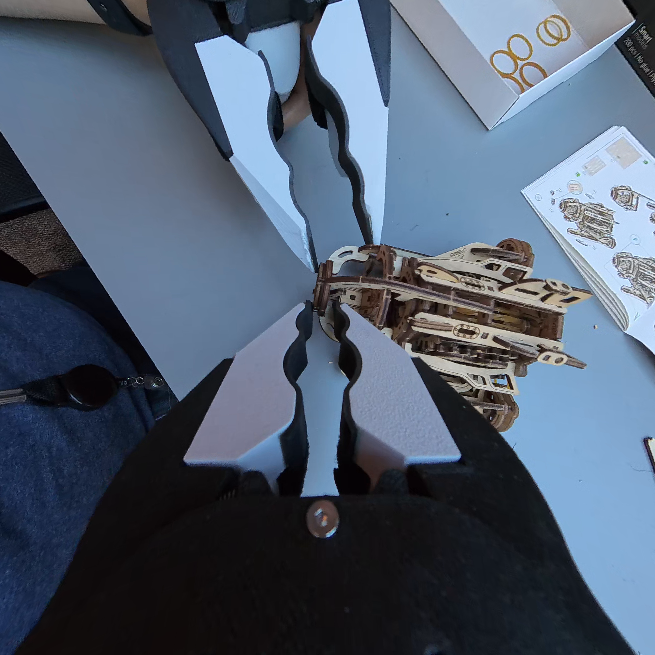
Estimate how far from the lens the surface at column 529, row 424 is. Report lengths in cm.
21.8 cm
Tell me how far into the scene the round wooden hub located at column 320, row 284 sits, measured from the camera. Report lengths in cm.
13.7 cm
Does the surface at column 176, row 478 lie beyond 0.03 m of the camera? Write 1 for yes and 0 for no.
1
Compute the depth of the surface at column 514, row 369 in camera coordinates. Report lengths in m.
0.154 m
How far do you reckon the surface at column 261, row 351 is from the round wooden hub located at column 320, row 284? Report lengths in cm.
5.3 cm
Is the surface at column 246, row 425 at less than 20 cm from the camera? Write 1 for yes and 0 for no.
1
